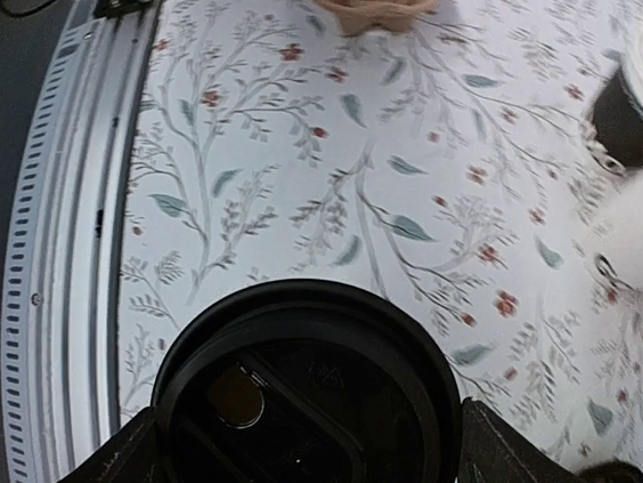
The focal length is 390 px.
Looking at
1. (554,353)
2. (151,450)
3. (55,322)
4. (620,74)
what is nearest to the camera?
(151,450)

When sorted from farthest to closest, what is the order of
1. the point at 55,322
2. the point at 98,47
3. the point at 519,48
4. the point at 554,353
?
the point at 98,47, the point at 519,48, the point at 55,322, the point at 554,353

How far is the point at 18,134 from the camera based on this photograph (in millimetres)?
306

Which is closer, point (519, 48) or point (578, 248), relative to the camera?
point (578, 248)

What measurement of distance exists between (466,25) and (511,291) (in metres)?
0.23

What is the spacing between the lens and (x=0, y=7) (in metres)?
0.37

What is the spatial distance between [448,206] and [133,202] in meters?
0.23

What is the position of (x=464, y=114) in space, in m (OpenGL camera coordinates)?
(0.110, 0.096, -0.274)

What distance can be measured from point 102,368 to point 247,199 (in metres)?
0.17

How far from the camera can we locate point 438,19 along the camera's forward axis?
0.30m

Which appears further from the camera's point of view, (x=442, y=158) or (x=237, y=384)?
(x=442, y=158)

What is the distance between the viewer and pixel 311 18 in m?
0.30

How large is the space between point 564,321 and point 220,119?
0.980ft

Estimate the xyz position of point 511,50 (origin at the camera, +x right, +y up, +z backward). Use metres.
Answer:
(0.168, 0.165, -0.285)

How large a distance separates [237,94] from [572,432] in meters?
0.36

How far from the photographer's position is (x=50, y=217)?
28.0 cm

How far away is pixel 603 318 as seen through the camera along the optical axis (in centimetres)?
23.2

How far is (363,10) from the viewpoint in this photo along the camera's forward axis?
0.24m

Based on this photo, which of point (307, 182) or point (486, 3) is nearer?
point (307, 182)

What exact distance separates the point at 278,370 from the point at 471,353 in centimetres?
18.3

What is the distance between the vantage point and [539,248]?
0.811 feet

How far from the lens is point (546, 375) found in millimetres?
228

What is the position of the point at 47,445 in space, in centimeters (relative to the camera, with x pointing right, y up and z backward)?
(-22.6, -17.3, -23.6)
